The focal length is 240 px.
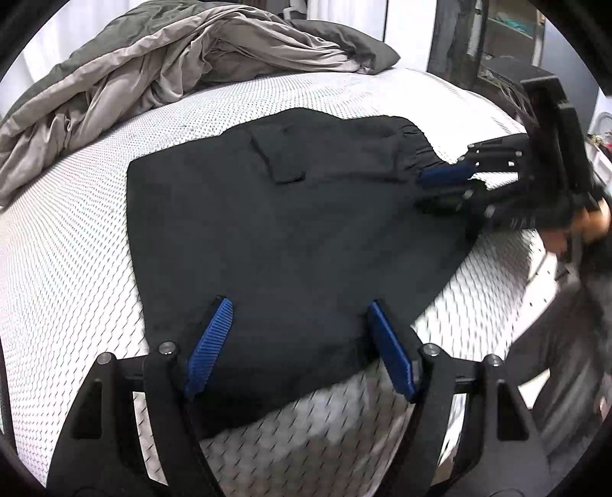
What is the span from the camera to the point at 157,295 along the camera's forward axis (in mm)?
151

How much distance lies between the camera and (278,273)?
165 millimetres

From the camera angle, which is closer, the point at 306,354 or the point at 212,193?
the point at 306,354

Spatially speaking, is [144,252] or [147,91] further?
[147,91]

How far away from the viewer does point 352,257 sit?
17.3 cm

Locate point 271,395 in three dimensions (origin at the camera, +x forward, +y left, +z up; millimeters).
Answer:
(117, 17, -86)

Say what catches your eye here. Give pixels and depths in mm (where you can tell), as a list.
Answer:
- rumpled grey-brown duvet (134, 77): 358 mm
- white mattress (77, 249)

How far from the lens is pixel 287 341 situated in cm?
13.2

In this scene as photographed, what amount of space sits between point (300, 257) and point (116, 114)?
64.4 centimetres

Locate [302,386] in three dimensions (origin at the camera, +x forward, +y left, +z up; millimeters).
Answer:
(121, -1, -81)

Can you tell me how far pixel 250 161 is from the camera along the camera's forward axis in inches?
9.46

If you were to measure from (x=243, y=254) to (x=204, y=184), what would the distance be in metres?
0.099

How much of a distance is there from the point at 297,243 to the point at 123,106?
2.044ft

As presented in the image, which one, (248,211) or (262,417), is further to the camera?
(248,211)

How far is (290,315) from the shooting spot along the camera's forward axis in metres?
0.143

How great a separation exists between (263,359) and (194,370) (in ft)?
0.199

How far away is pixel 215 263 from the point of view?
17.0 cm

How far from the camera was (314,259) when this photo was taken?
0.563 feet
